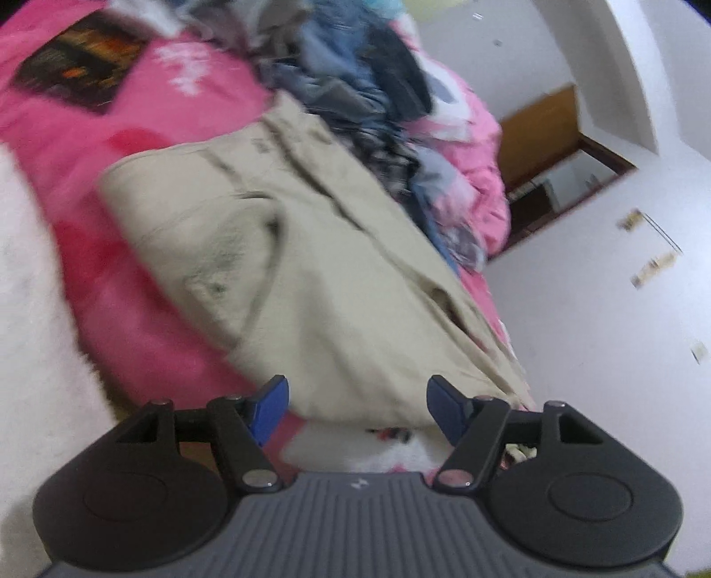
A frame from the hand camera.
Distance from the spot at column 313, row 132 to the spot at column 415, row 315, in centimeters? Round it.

28 cm

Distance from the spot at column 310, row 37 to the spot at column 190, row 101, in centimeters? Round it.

34 cm

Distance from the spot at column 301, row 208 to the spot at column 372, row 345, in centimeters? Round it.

12 cm

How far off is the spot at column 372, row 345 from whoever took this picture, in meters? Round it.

0.22 m

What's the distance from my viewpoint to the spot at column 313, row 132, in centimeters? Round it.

40 cm

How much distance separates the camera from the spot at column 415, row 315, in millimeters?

327 mm

